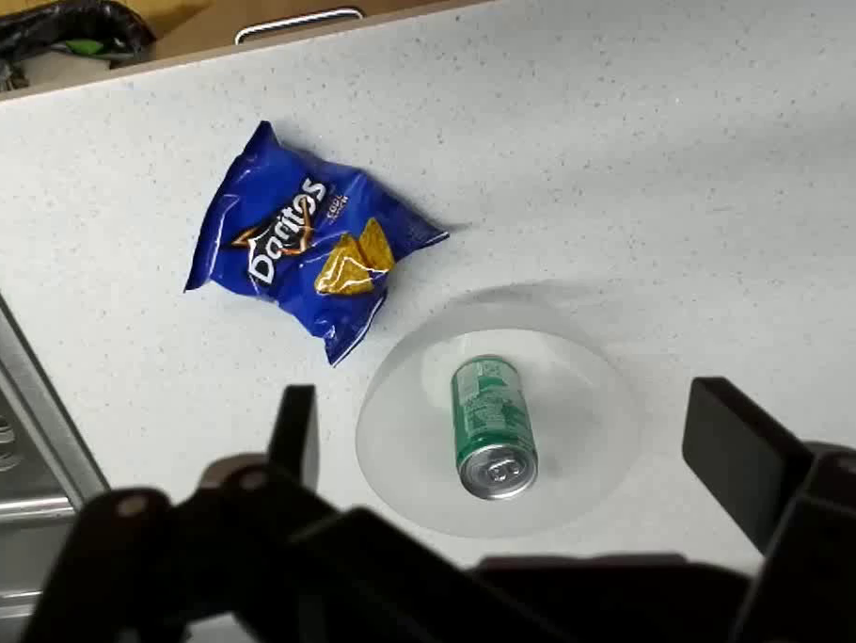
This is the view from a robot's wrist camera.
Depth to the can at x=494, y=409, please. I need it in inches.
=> about 19.2 inches
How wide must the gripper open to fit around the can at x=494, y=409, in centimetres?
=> about 5.4 centimetres
